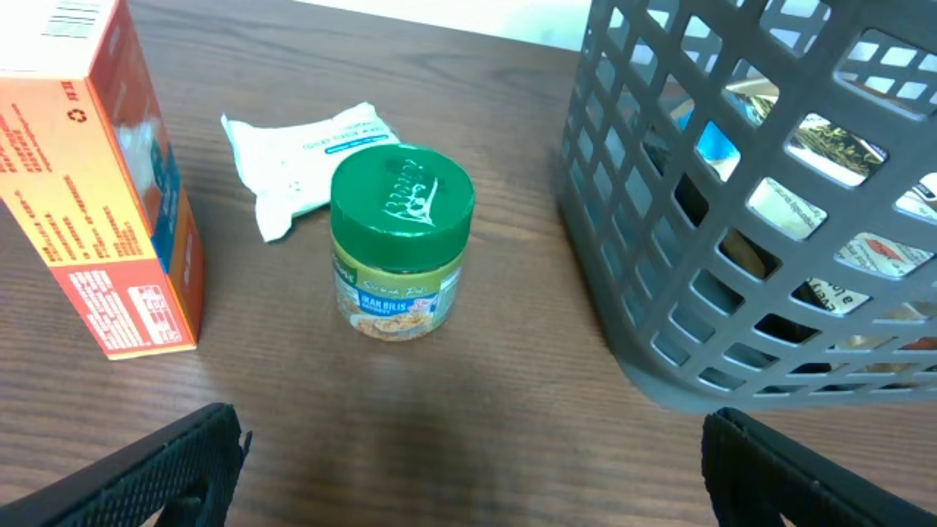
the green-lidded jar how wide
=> 6.0 cm
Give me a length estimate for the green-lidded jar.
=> 9.9 cm
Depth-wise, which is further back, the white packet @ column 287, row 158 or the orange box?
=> The white packet
